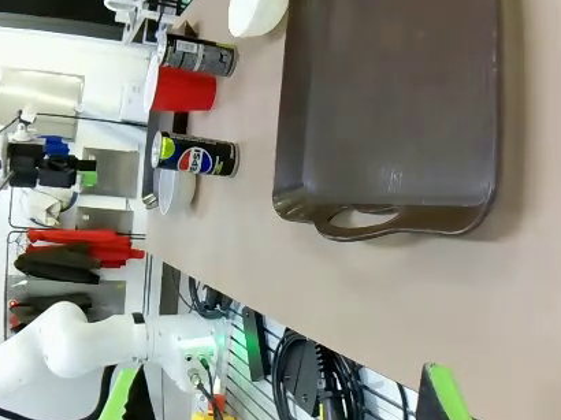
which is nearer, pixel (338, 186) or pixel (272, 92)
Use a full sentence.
Comparing how far pixel (338, 186) and pixel (272, 92) are from the camera, the nearer is pixel (338, 186).
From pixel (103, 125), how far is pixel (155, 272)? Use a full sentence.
In the real scene, pixel (103, 125) and pixel (155, 272) are separated by 1.531 m, point to point.
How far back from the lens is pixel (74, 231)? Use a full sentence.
From the viewpoint of this photo, pixel (74, 231) is 4.385 m away.
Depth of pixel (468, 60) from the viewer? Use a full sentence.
In this image, the depth of pixel (468, 60) is roughly 0.311 m.
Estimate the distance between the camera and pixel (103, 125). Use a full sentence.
The range from the camera to pixel (103, 125) is 4.463 m.
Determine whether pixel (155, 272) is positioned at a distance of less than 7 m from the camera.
yes
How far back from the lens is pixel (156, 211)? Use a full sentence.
The distance from the camera to pixel (156, 211) comes out to 1.169 m.
